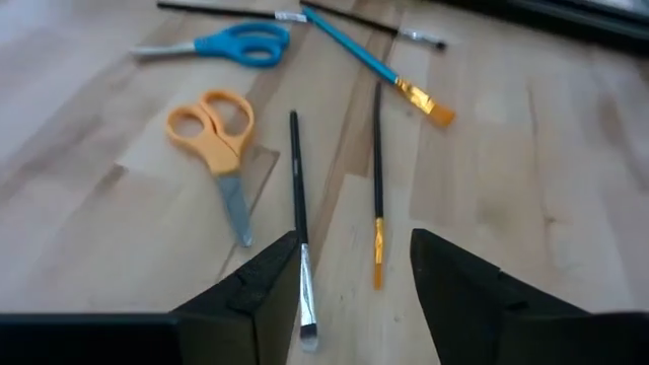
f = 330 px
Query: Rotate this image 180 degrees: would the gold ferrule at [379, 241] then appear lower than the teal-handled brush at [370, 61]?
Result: No.
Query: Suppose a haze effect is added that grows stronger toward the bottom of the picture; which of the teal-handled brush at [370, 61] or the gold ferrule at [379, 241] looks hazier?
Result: The gold ferrule.
